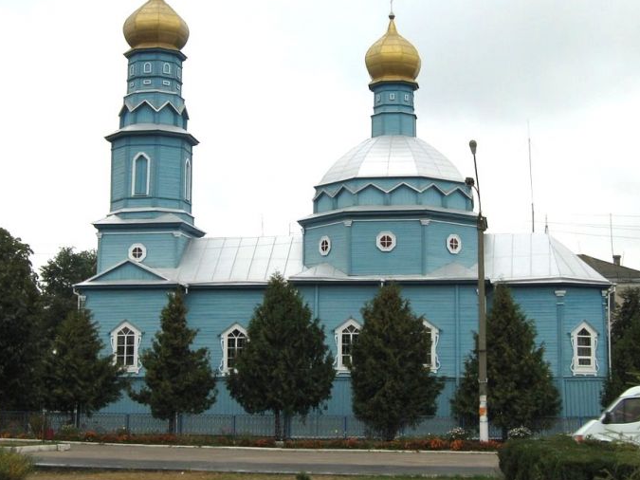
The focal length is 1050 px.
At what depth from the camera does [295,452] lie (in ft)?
81.7

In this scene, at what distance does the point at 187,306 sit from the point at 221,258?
2.29 meters

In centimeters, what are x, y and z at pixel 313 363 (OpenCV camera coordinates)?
(-19, 355, 3009)

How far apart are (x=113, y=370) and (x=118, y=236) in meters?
6.04

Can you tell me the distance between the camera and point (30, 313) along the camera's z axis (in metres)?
21.3

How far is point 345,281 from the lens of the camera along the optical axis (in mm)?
33238

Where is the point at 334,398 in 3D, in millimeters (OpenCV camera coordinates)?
(448, 4996, 33016)

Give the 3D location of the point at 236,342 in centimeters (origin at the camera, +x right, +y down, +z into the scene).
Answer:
(-274, 338, 3448)

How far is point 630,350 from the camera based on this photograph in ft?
104

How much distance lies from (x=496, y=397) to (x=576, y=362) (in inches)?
195

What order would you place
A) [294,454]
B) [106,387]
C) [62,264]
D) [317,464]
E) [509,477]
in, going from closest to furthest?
[509,477] → [317,464] → [294,454] → [106,387] → [62,264]

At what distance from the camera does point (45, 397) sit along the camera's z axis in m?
30.6

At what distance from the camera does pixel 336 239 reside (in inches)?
1353

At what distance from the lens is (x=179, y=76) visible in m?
36.8

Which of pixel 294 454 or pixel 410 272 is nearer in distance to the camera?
pixel 294 454

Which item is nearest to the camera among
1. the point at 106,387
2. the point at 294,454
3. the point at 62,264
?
the point at 294,454

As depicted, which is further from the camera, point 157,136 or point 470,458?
point 157,136

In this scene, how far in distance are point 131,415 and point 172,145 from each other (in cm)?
930

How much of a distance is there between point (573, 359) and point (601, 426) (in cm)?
1435

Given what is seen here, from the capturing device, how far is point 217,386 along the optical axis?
3401cm

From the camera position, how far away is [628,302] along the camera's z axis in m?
46.9

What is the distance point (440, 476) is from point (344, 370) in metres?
16.3

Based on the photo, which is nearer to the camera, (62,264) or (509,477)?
(509,477)
